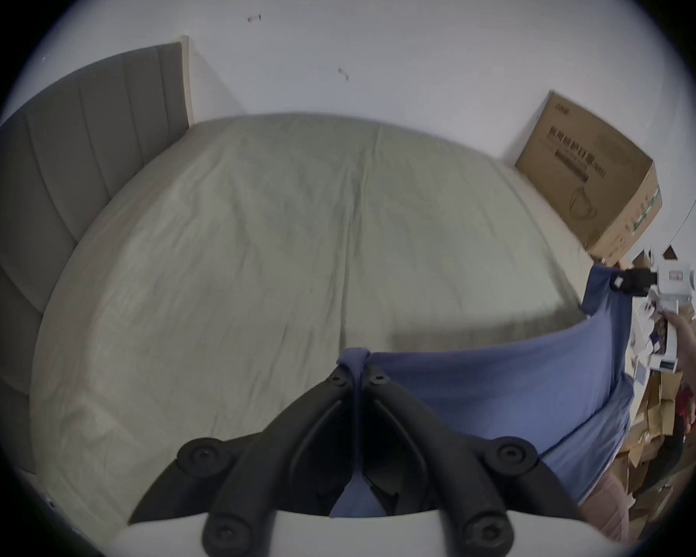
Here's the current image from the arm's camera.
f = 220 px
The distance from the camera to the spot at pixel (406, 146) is 55.3 cm.
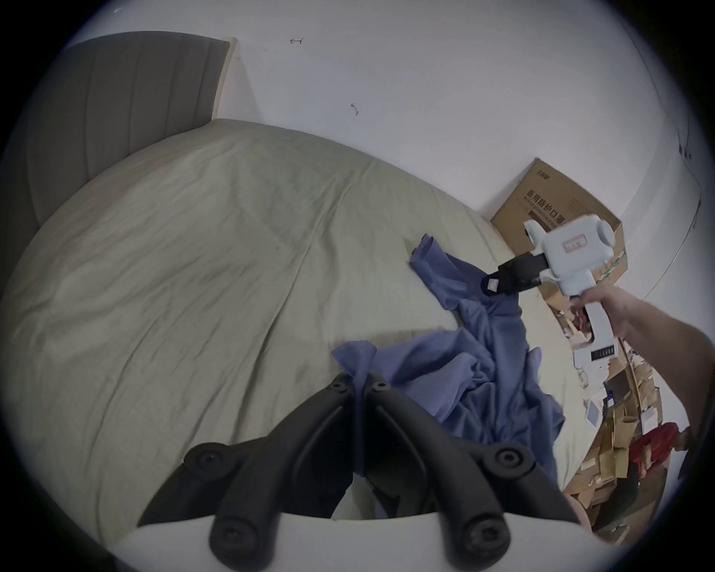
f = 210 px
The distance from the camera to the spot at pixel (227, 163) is 33.3 cm.
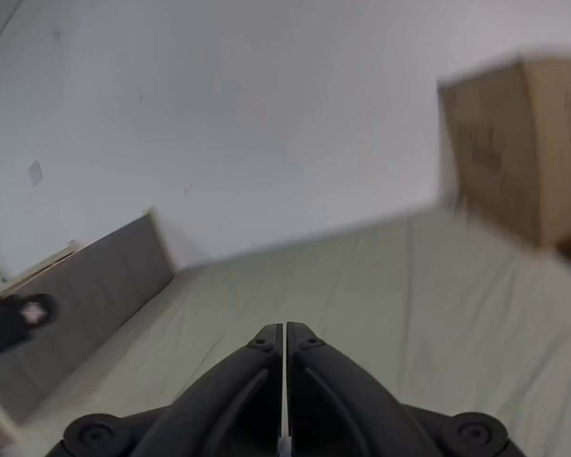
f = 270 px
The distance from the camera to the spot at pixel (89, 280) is 87.6 cm.
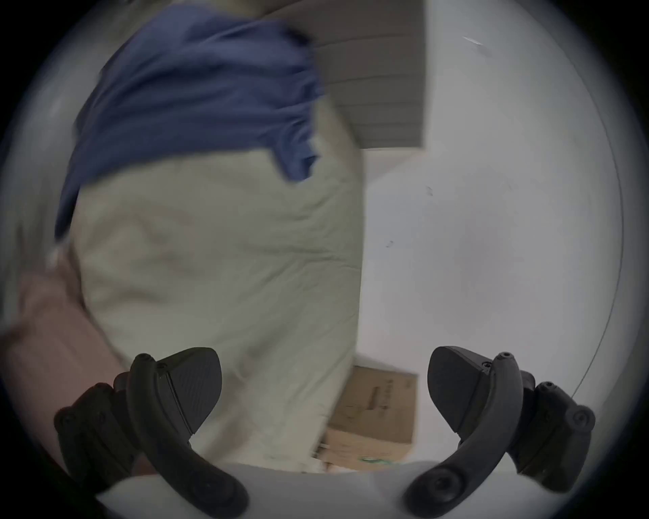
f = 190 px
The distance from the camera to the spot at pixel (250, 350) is 31.6 cm.
